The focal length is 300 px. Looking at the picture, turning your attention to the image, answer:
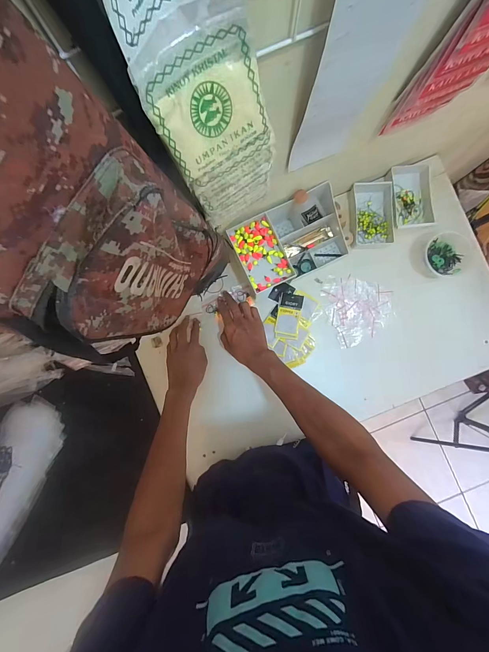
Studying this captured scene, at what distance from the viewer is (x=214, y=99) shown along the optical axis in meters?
0.243

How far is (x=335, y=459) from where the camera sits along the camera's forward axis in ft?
1.320

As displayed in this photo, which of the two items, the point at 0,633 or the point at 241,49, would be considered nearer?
the point at 241,49

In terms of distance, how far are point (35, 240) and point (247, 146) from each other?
0.673 feet

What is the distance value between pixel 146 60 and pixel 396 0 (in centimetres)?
20.9

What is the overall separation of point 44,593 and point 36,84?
1127 millimetres

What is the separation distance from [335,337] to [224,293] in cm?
27.1

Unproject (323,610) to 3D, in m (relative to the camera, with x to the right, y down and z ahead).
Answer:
(0.060, 0.216, 0.226)

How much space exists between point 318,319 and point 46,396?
638 mm

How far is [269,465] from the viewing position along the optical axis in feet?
1.775

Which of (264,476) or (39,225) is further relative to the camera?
(264,476)

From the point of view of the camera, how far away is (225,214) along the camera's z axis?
0.401 meters

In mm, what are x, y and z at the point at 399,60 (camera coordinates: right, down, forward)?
(186, -319, 359)

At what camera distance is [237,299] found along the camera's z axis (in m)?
0.685

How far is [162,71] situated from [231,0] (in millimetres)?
63

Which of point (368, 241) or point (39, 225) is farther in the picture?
point (368, 241)

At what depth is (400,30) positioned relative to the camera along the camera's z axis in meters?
0.274

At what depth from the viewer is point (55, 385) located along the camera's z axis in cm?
67.2

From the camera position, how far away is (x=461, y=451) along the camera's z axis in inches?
53.54

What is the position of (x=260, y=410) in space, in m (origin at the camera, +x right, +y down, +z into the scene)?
(0.035, 0.188, 0.661)

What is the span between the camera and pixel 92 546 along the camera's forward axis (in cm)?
63.2

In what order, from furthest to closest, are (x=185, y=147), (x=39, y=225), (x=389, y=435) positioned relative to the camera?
1. (x=389, y=435)
2. (x=185, y=147)
3. (x=39, y=225)

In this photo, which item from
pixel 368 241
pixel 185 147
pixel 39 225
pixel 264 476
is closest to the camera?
pixel 39 225
